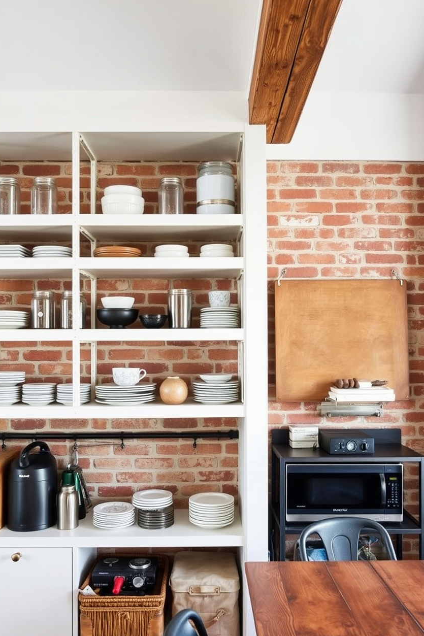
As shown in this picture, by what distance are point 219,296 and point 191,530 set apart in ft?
3.71

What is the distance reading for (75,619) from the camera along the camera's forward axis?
7.52ft

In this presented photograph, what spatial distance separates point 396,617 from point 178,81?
7.41 ft

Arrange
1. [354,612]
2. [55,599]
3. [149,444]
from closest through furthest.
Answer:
[354,612] < [55,599] < [149,444]

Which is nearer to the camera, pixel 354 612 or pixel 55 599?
pixel 354 612

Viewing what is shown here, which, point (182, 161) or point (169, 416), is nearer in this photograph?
point (169, 416)

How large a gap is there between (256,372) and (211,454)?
694 mm

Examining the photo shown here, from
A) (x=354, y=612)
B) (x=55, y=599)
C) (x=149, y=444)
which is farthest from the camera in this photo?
(x=149, y=444)

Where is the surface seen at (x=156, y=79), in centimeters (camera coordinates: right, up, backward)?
(-25, 109, -239)

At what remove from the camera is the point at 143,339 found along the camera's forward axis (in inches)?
94.0

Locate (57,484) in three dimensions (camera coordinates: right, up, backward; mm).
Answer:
(-807, -872, -2657)

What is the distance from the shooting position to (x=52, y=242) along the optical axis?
2.86 metres

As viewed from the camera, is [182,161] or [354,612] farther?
[182,161]

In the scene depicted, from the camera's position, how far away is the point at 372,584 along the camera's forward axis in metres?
1.56

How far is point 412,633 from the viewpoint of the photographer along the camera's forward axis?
1275mm

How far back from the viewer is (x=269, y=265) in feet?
9.30

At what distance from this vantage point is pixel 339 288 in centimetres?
279

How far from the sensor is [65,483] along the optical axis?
2.55 meters

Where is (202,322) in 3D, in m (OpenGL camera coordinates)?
(-0.04, -0.02, -2.47)

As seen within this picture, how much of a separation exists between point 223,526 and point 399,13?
7.95 feet

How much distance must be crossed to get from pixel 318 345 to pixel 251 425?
2.27 feet

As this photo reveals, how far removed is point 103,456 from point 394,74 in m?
2.49

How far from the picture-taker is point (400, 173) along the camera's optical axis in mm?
2849
